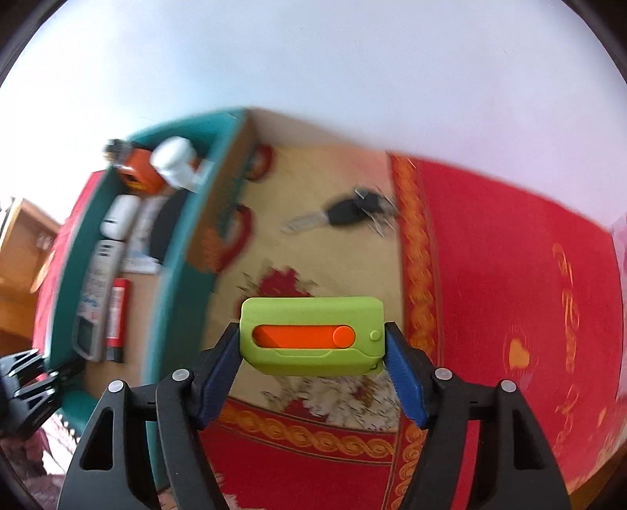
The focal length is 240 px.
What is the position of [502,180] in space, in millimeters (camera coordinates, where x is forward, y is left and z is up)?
(232, -249, 110)

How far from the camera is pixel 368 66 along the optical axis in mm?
162

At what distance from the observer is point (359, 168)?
0.25m

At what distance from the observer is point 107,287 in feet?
0.73

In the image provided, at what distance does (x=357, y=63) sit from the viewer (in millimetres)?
161

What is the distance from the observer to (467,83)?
0.16 m

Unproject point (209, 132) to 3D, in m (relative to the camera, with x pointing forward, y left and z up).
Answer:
(0.244, 0.126, 0.160)

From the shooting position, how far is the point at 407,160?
25.3 cm

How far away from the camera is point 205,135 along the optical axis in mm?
247

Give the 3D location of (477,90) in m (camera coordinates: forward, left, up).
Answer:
(0.157, -0.172, 0.180)

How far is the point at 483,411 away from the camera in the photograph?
2.20 inches

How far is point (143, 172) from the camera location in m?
0.24
